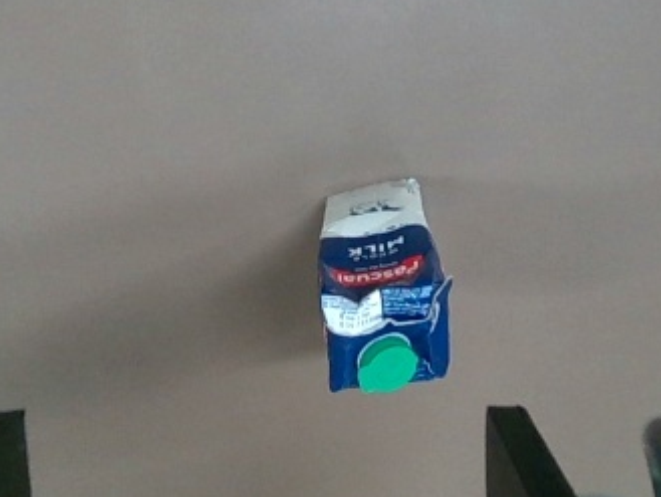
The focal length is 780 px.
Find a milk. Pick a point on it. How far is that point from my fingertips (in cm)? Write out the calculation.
Where the fingertips would meet: at (256, 421), depth ≈ 16.4 cm
Milk: at (384, 298), depth ≈ 42.8 cm
Ahead = object depth - fingertip depth = 42.8 - 16.4 = 26.4 cm
Right of the fingertips ≈ 5.3 cm
Down from the fingertips ≈ 2.8 cm
Straight-line distance = √(ahead² + right² + down²) = √(26.4² + 5.3² + 2.8²) = 27.1 cm
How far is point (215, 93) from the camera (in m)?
0.617
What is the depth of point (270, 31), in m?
0.610
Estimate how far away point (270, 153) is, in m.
0.621
